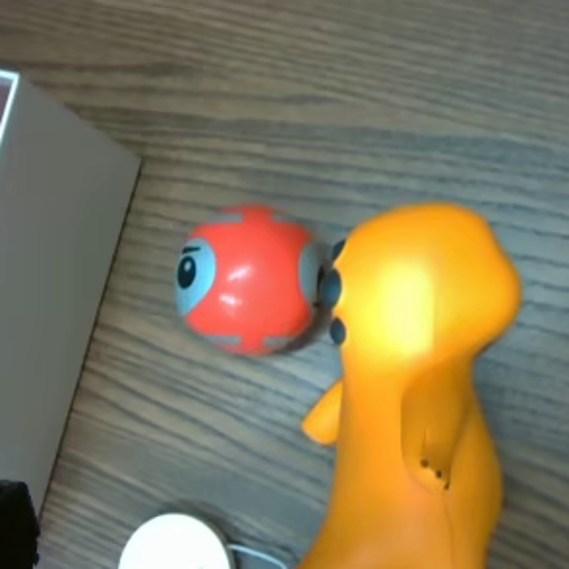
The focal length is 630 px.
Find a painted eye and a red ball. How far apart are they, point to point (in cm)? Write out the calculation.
Painted eye: at (196, 266), depth ≈ 22.9 cm
Red ball: at (246, 269), depth ≈ 22.6 cm
Offset in the image plane ≈ 1.9 cm
Depth offset = 22.9 - 22.6 = 0.3 cm
Distance = sqrt(offset in the image plane^2 + depth offset^2) = sqrt(1.9^2 + 0.3^2) = 1.9 cm
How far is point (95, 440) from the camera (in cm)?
28.6
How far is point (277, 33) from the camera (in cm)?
29.6
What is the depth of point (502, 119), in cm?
27.2
